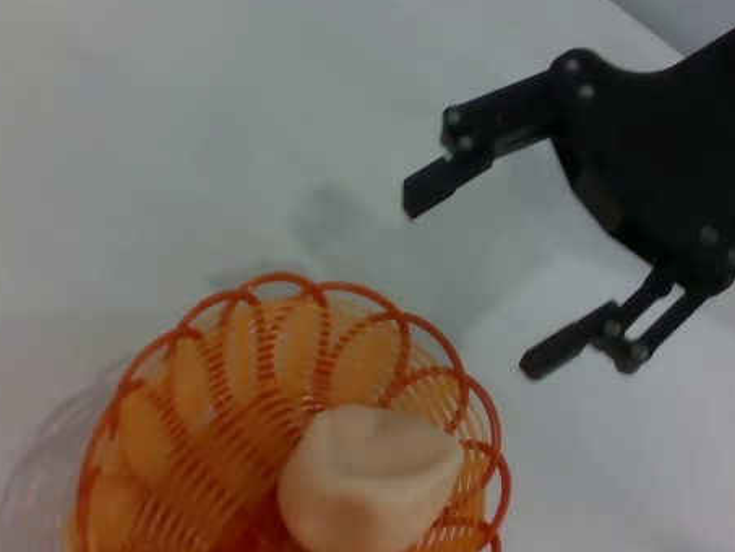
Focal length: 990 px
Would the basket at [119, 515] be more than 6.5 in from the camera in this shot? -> yes
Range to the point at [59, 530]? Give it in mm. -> roughly 313 mm
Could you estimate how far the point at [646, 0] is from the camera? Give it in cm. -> roughly 87.4 cm
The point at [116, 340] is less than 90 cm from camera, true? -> yes
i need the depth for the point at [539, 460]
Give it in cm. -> roughly 45.0 cm
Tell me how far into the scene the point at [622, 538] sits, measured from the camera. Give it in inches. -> roughly 17.5 in
